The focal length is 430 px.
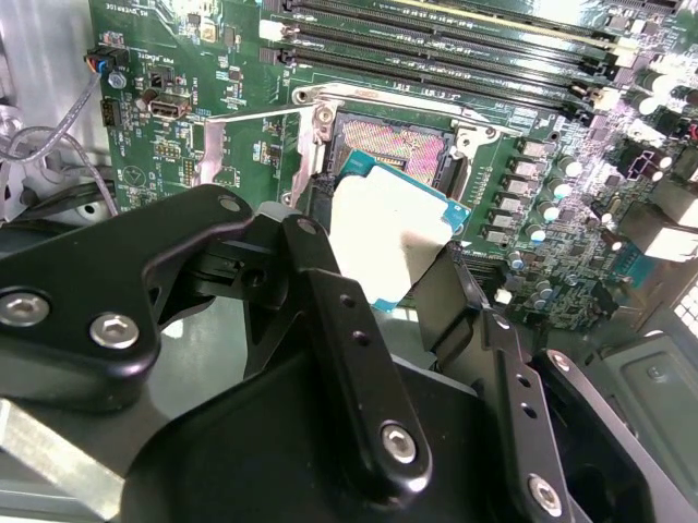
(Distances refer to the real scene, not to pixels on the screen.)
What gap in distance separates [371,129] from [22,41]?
0.175 metres

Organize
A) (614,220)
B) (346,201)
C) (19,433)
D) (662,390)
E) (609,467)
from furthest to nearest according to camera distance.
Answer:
1. (614,220)
2. (662,390)
3. (346,201)
4. (609,467)
5. (19,433)

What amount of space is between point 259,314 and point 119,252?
4.2 cm

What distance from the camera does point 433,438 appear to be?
7.5 cm

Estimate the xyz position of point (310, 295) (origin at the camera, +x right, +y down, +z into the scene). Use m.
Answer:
(-0.008, 0.007, 0.087)

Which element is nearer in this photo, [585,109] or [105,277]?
[105,277]

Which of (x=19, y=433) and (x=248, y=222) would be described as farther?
(x=248, y=222)

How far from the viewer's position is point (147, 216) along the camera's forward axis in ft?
0.288

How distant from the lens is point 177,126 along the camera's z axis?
216mm

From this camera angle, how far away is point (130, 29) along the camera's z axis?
0.191 meters

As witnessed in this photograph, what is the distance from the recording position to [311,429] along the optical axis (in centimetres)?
6.6

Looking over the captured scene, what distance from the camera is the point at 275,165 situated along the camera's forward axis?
226 mm

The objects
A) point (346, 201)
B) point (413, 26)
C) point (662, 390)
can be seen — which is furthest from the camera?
point (662, 390)

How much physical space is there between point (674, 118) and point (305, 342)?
0.214 metres

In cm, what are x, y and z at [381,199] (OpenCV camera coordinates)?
(1.1, -1.9, 14.2)

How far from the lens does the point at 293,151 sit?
222 mm

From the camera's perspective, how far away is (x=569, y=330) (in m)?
0.291

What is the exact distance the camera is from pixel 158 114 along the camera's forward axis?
20.0 cm

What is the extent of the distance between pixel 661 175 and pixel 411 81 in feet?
0.437

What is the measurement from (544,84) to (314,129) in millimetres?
109

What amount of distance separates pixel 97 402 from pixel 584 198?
243mm

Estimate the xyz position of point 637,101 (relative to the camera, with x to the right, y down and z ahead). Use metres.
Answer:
(0.135, -0.073, 0.198)

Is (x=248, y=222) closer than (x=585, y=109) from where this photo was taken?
Yes
